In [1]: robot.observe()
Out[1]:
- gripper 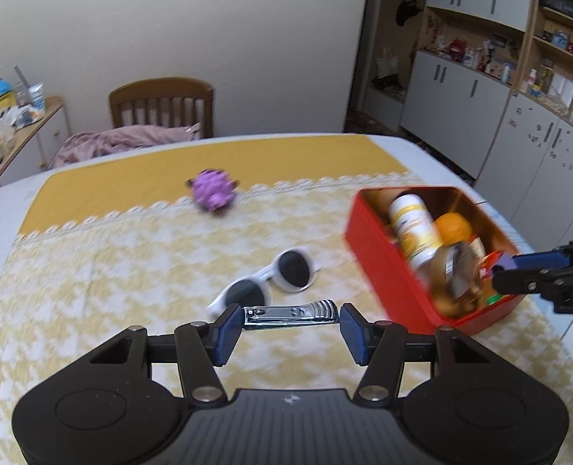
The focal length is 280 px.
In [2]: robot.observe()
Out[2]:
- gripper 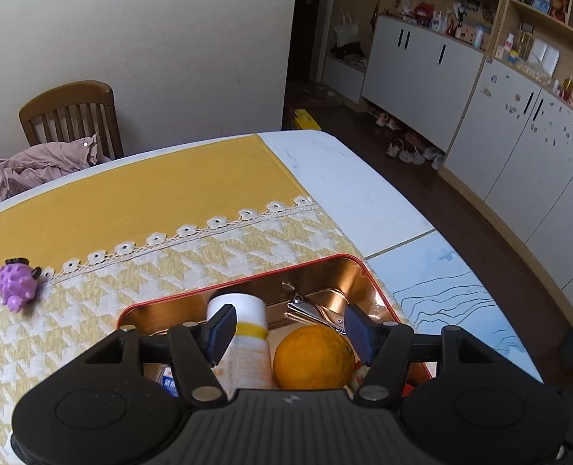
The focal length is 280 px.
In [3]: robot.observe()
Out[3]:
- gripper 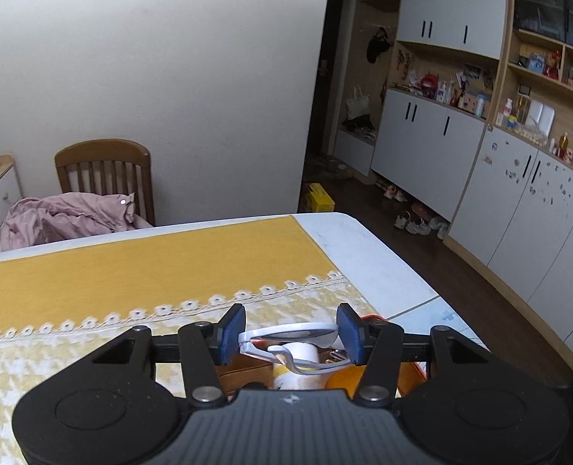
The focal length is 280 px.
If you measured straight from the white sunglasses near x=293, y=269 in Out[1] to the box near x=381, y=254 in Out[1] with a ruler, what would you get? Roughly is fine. 87 mm
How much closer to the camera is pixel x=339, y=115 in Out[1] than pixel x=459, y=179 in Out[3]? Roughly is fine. 390 mm
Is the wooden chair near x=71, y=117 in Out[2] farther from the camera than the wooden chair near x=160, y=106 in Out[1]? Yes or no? no
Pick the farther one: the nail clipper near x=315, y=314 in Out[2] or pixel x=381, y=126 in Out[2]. pixel x=381, y=126 in Out[2]
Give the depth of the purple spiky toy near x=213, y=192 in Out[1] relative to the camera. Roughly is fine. 333 mm
